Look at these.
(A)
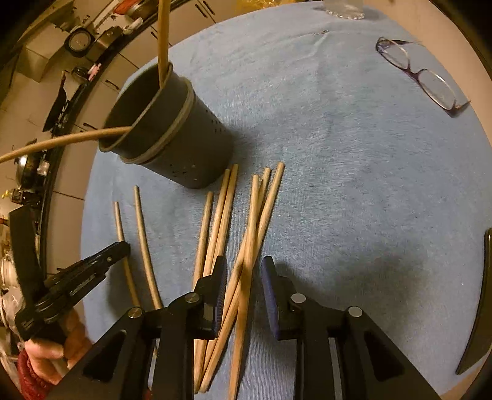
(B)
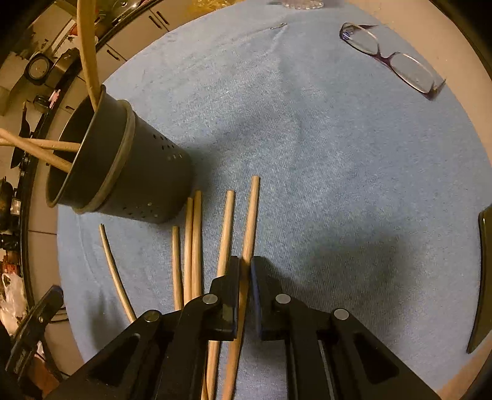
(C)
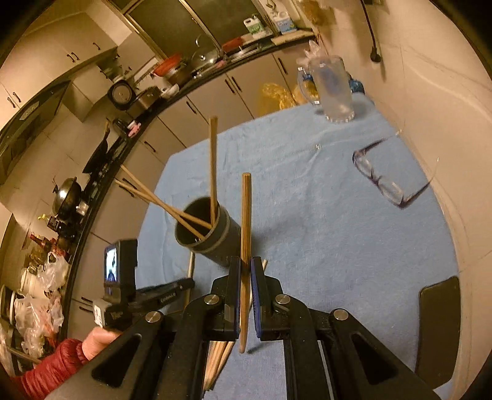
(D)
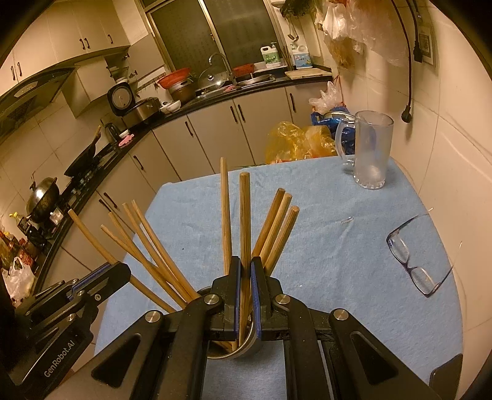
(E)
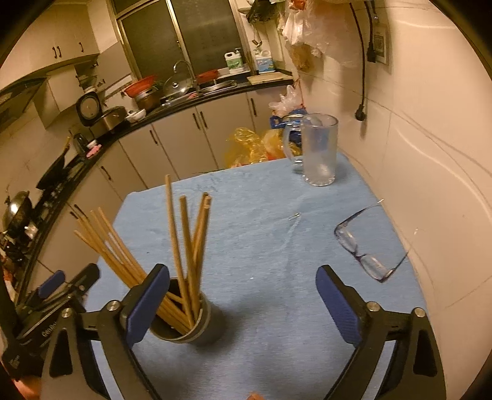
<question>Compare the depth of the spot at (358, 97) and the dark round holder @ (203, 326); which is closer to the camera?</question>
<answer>the dark round holder @ (203, 326)</answer>
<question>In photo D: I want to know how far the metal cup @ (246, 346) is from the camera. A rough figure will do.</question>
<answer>149 mm</answer>
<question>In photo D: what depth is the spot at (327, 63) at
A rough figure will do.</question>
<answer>856 mm</answer>
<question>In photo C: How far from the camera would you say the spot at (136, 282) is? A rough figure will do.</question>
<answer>399 mm</answer>
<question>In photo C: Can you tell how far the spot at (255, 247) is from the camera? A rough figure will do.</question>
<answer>307 mm</answer>
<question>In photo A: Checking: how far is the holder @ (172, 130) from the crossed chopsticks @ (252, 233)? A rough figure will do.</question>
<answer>94 mm</answer>
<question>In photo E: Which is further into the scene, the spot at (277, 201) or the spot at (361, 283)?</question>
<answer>the spot at (277, 201)</answer>
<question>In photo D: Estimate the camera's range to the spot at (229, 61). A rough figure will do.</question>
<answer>1359 mm</answer>
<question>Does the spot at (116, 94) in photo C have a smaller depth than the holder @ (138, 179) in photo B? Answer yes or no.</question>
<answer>no</answer>
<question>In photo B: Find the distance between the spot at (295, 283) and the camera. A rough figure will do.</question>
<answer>116 mm</answer>
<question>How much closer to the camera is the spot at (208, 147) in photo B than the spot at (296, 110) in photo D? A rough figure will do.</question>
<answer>981 mm</answer>
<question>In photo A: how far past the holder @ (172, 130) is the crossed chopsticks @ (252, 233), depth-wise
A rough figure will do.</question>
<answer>39 mm</answer>
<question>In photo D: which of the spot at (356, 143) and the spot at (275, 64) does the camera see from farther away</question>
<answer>the spot at (275, 64)</answer>
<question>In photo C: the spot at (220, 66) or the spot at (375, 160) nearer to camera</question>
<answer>the spot at (375, 160)</answer>
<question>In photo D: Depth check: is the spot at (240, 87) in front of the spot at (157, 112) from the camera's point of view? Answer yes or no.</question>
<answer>yes</answer>
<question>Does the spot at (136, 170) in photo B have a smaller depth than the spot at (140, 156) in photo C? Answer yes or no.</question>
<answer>yes</answer>
